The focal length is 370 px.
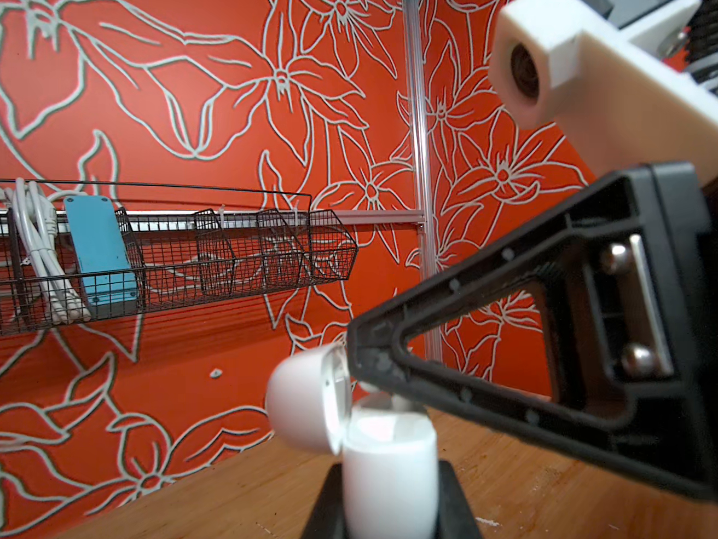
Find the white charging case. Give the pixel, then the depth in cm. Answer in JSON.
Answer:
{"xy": [391, 530], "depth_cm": 6.8}

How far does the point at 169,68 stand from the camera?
634 mm

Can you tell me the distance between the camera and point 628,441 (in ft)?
0.253

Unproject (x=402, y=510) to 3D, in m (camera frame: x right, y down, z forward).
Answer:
(0.009, 0.042, 0.069)

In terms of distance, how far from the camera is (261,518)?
0.495 metres

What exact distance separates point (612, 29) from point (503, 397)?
0.364ft

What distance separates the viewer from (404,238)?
996 millimetres

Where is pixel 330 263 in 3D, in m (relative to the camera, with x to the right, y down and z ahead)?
(-0.057, -0.013, 0.810)

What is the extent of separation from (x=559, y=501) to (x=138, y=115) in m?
0.796

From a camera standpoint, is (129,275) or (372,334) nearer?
(372,334)

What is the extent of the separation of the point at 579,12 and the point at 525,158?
0.770 metres

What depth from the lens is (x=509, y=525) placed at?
16.62 inches

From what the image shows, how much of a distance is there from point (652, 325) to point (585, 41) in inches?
3.48

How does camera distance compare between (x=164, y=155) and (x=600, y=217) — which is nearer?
(x=600, y=217)

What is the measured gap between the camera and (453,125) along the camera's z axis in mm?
940

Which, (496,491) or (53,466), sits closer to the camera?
(496,491)

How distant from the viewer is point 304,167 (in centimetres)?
79.4

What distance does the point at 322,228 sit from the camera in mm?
804
